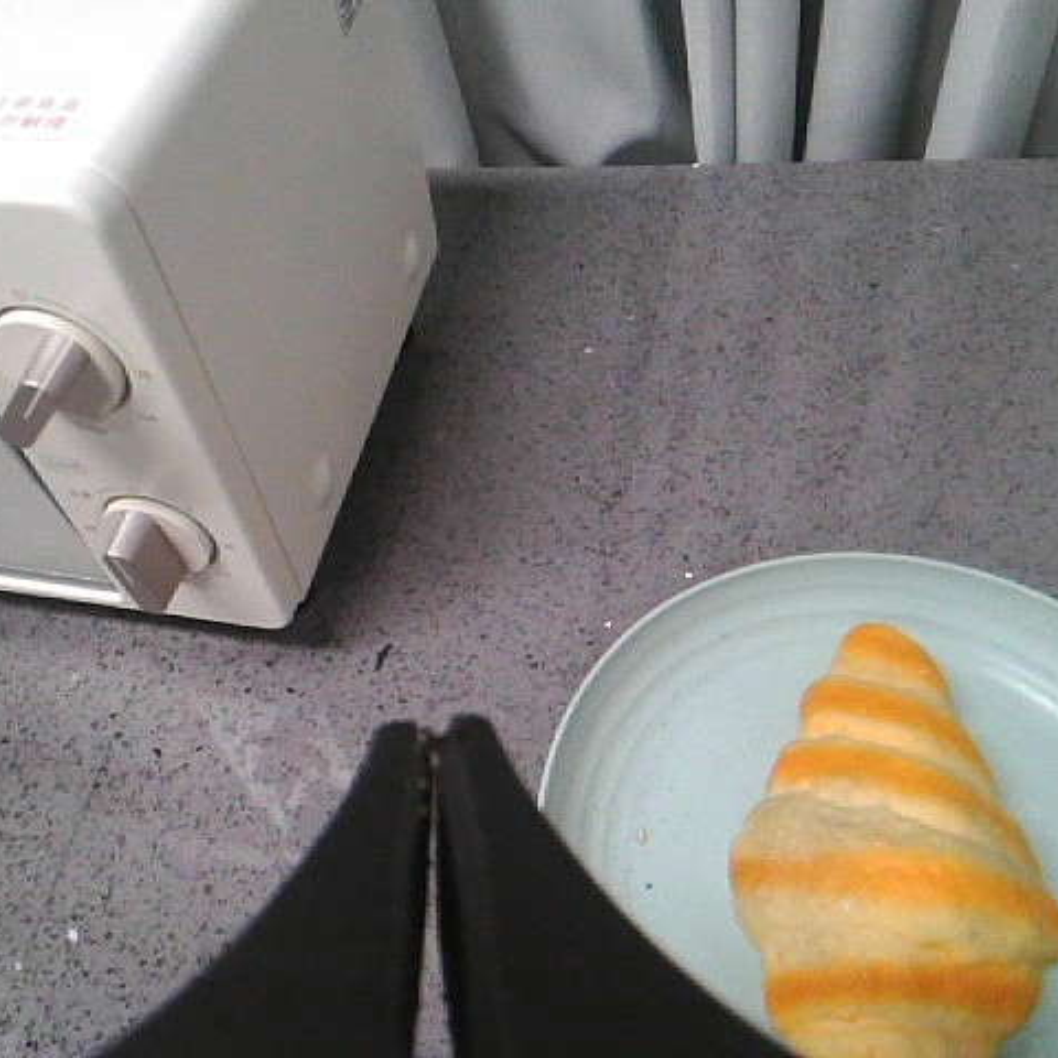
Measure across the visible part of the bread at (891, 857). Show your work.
Actual span ~ 7.8 cm
Endpoints: (746, 932), (999, 802)
Span in pixels = sqrt((999 - 746)**2 + (932 - 802)**2) = 284 px
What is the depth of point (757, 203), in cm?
52.7
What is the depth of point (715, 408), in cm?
44.8
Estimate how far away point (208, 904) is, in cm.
34.3
